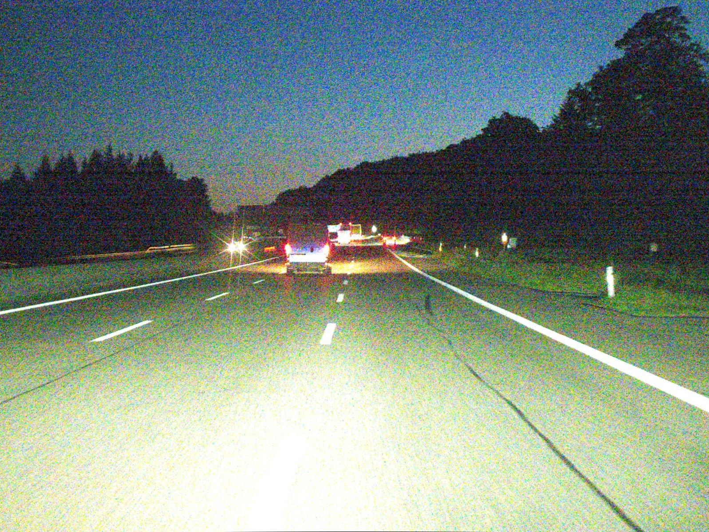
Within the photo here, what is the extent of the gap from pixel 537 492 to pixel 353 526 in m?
1.62

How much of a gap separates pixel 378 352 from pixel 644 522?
534 inches

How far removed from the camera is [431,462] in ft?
36.3

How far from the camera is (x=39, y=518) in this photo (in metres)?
8.53

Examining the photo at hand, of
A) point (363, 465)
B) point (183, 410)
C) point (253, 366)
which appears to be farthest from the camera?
point (253, 366)

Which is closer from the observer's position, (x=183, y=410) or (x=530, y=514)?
(x=530, y=514)

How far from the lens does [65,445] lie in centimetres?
1168

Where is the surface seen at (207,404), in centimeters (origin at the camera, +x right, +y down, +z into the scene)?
(-143, 134, 1484)

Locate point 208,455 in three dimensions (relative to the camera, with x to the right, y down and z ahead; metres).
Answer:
(-1.09, 1.40, 11.33)

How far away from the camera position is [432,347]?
23.3 meters

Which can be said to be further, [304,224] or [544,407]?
[304,224]

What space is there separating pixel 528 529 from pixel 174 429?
5027 millimetres

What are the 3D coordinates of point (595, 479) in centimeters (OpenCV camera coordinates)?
(163, 143, 1028)

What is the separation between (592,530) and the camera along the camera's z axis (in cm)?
845

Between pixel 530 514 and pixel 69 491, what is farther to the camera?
pixel 69 491

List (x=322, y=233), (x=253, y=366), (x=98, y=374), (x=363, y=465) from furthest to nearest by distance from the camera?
(x=322, y=233) → (x=253, y=366) → (x=98, y=374) → (x=363, y=465)

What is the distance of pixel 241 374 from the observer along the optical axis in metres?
18.2

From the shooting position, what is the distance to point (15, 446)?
11.6 m

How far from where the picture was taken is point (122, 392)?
16.0 meters

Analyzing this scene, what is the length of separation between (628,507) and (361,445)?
324 cm

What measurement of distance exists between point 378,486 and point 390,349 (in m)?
12.8

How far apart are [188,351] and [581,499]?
12.9m

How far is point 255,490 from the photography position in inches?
379
